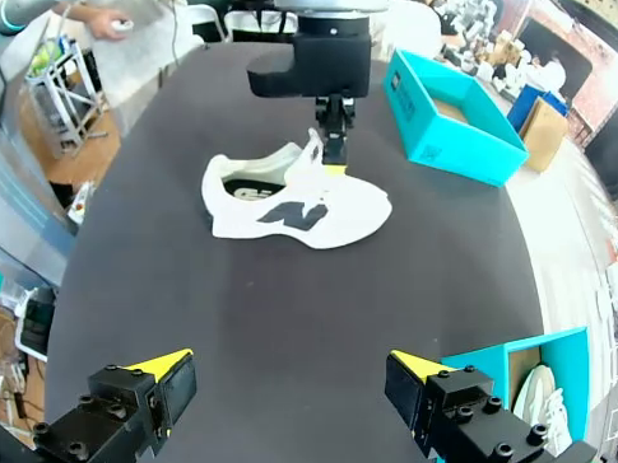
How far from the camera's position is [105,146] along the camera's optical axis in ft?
4.733

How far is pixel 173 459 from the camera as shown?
0.225m

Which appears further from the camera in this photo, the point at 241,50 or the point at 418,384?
the point at 241,50

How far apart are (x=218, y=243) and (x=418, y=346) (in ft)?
1.138

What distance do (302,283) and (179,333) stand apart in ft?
0.632

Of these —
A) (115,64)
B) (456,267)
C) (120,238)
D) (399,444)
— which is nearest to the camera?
(399,444)

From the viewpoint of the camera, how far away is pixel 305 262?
400 mm

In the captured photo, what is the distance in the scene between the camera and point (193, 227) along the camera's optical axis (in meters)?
0.402

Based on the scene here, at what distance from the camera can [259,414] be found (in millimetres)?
283

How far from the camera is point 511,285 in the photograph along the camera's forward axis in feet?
1.451

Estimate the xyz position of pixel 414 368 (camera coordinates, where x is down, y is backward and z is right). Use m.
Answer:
(0.051, -0.087, 0.041)

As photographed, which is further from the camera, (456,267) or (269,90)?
(456,267)

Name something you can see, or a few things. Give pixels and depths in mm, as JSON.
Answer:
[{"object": "dark emblem", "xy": [293, 215], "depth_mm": 373}]

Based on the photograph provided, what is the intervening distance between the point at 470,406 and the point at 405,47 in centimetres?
136.1

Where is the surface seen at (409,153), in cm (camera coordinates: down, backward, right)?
(-17.6, -55.0, 22.3)

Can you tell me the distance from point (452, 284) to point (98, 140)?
224.3 centimetres

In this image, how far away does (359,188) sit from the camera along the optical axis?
0.395m

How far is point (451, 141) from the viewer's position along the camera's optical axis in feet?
1.603
